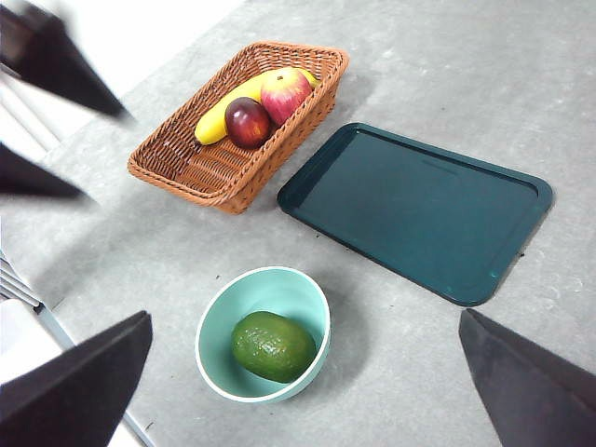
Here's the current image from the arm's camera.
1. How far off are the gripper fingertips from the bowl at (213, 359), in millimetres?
~262 millimetres.
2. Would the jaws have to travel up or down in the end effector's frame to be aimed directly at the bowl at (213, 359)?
Down.
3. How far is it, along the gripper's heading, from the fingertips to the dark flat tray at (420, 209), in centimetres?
~31.8 centimetres.
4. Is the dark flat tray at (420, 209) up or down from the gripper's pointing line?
Down.
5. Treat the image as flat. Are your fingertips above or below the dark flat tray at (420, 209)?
Below.
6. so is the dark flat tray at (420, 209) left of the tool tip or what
No.
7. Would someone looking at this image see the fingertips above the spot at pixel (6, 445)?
Yes.
